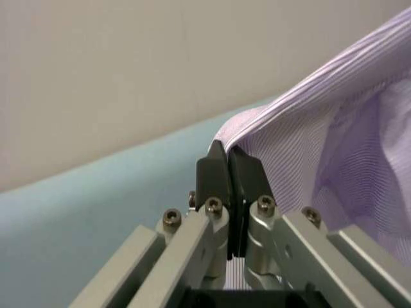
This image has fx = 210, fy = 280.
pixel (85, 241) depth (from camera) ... 0.413 meters
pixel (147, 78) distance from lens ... 0.517 meters
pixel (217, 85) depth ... 0.543 meters
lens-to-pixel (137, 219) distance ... 0.431 meters
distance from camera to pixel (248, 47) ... 0.551 meters
